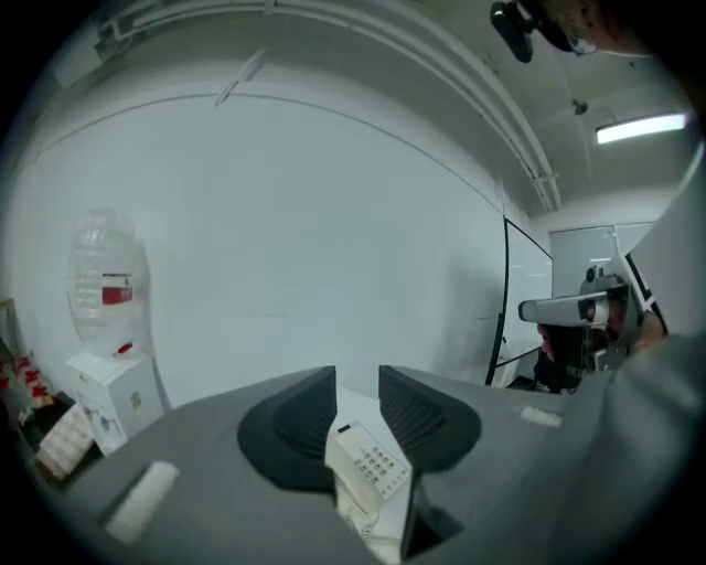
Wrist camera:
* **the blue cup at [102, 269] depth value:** No blue cup visible
